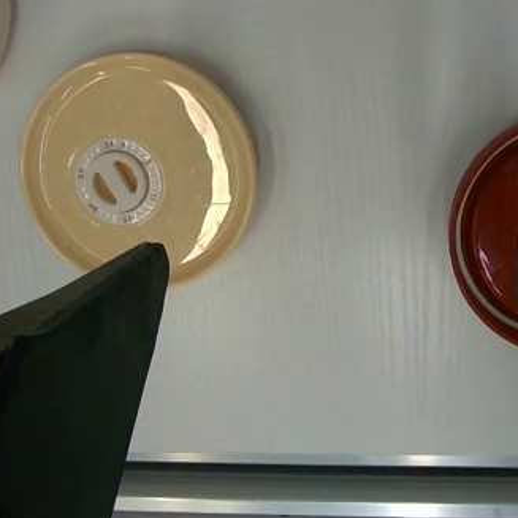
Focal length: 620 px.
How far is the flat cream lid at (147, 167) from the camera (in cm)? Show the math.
Actual size ≈ 11.3 cm
Endpoints: (24, 147), (255, 185)
Size in pixels = √((255 − 24)² + (185 − 147)²) = 234 px
Distance from the camera = focal length × actual size / size in pixels = 620 × 11.3 / 234 = 29.9 cm
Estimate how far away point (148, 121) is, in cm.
29.1
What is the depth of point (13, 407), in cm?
8.2
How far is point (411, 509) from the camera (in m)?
0.332
